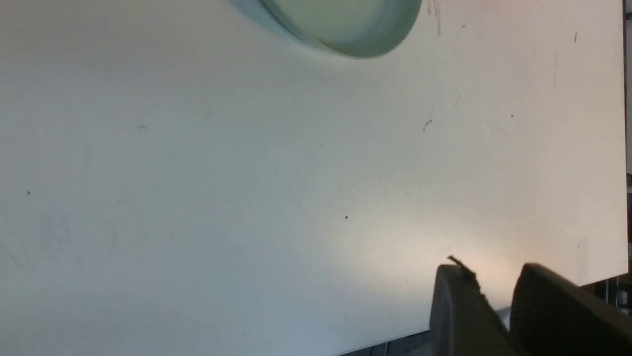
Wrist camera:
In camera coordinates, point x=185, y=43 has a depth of 24.1 cm.
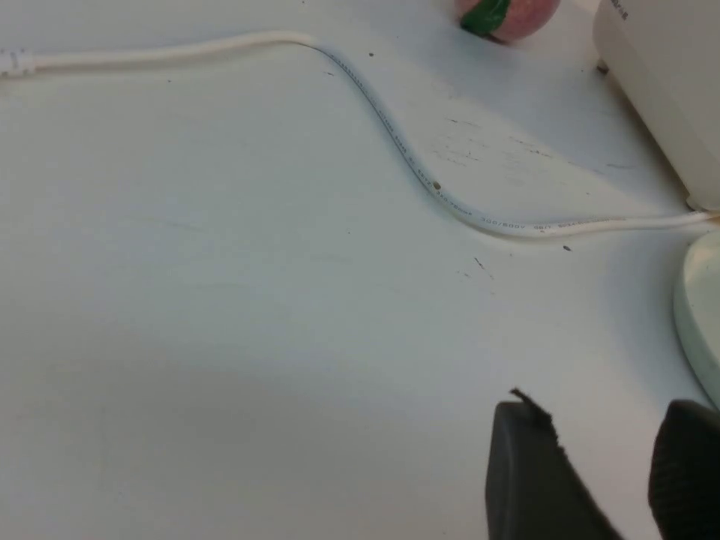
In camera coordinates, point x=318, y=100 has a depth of 37.3 cm.
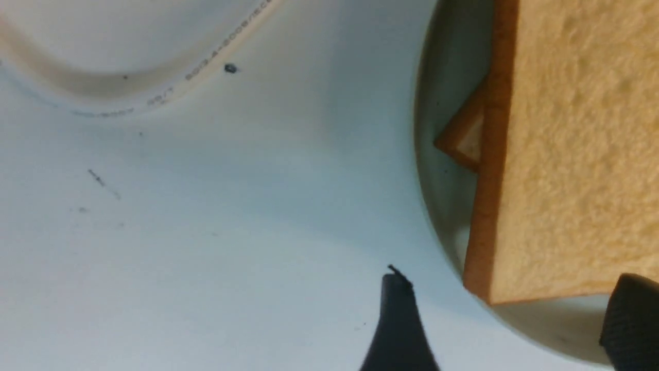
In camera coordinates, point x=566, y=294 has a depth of 14.5 cm.
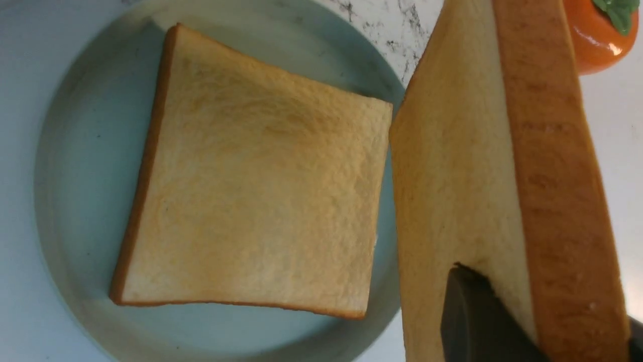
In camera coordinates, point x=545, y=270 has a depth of 8.1 cm.
